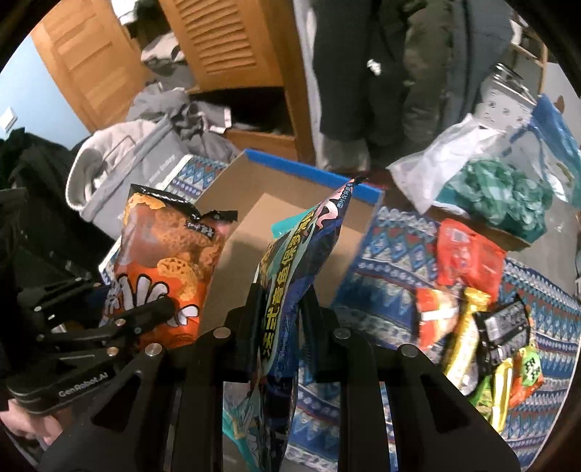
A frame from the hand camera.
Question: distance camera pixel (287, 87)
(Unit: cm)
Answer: 56.6 centimeters

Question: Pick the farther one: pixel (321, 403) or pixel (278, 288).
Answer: pixel (321, 403)

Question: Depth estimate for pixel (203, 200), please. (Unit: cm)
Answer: 31.5 centimeters

